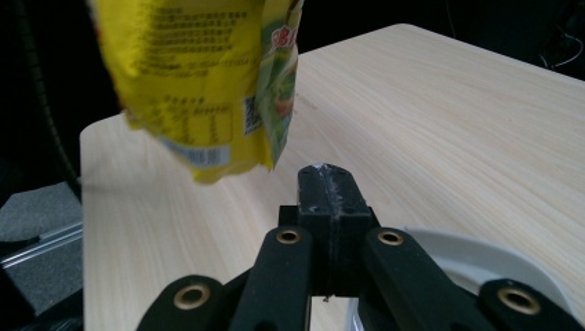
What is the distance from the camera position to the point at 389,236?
7.2 cm

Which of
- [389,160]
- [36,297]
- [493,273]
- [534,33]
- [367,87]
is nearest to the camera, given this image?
[493,273]

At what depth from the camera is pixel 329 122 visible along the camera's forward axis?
373 millimetres

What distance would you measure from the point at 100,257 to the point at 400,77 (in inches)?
16.67

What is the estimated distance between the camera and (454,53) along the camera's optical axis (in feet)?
1.56

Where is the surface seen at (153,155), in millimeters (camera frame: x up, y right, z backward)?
(12, -166, -359)

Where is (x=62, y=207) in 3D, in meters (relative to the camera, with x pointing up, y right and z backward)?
(-0.171, -0.928, -1.204)

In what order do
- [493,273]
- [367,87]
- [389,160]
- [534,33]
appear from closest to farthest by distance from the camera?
1. [493,273]
2. [389,160]
3. [367,87]
4. [534,33]

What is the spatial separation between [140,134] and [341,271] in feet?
1.28

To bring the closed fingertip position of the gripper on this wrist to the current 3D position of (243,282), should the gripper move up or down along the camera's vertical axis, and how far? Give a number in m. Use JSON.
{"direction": "down", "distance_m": 0.020}

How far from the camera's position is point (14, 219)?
1.18 m

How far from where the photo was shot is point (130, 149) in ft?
1.23

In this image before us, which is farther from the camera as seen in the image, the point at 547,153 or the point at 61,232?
the point at 61,232

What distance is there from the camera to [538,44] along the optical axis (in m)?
1.08

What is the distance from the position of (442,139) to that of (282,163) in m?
0.18

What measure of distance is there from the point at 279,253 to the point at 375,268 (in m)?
0.02

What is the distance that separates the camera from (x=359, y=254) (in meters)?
0.08

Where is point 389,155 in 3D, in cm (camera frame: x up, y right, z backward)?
(1.1, 10.3, -31.8)

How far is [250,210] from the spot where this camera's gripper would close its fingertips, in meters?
0.18

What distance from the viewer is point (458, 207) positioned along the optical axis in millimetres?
260

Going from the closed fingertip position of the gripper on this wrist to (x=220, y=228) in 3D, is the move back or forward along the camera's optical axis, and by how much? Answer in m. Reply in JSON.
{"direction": "forward", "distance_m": 0.158}

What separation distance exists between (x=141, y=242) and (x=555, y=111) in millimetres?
466

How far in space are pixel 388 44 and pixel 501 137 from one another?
0.28 meters

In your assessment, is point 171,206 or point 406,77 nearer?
point 171,206

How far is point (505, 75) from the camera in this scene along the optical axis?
1.351 ft

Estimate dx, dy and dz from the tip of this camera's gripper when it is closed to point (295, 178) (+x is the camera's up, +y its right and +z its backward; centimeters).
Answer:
(-0.7, -0.5, -19.4)
